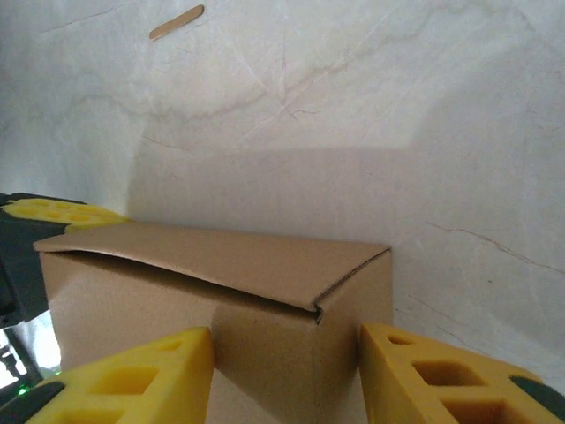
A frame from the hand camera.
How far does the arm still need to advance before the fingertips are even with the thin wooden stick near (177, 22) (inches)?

about 4.4in

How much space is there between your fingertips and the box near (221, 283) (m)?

about 0.024m

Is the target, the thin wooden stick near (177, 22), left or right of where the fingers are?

left

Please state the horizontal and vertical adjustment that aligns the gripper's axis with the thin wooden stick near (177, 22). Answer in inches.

1.9in to the left and 3.2in up

